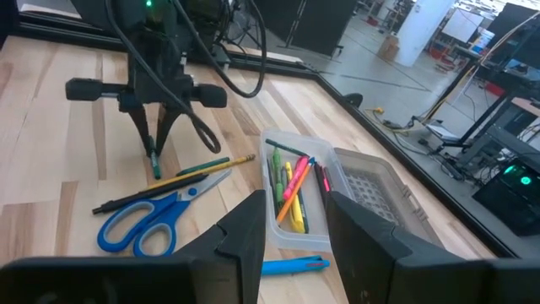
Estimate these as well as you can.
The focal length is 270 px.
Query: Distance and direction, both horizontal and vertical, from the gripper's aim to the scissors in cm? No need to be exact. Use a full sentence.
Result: To center the scissors on the tool axis, the gripper moves 13 centimeters left and 11 centimeters down.
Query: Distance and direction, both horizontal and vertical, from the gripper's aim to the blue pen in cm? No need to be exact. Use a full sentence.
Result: To center the blue pen on the tool axis, the gripper moves 4 centimeters right and 18 centimeters down.
